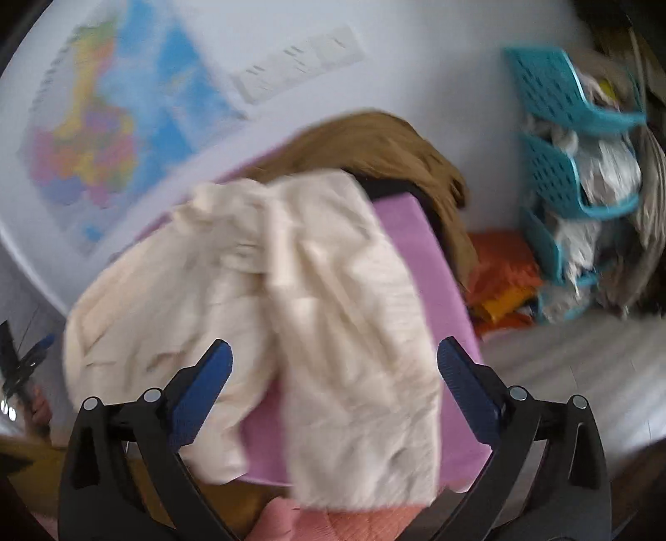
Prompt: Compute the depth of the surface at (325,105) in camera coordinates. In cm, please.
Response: Approximately 38.9 cm.

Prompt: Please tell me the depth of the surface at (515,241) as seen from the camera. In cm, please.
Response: Approximately 53.7 cm.

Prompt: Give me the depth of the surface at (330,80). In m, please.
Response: Approximately 0.356 m.

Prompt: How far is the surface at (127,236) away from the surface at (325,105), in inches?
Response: Approximately 25.5 in.

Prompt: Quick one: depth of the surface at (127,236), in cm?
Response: Approximately 56.6 cm.

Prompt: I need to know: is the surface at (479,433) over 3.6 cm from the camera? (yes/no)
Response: Yes.

